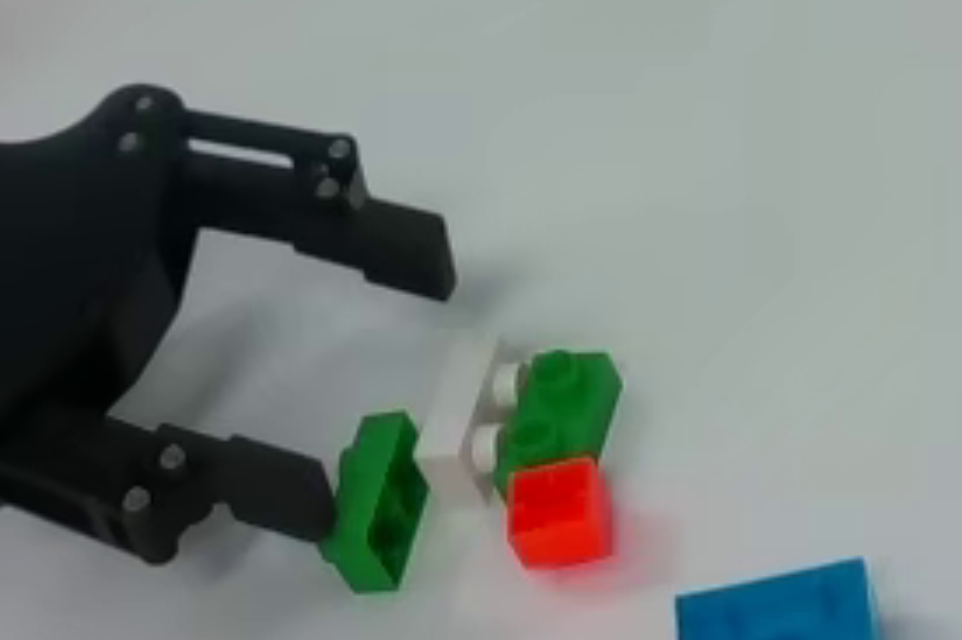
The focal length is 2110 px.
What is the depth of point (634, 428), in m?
0.404
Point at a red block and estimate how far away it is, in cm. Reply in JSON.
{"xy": [561, 508], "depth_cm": 37.9}
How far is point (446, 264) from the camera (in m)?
0.432
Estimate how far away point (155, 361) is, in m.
0.473
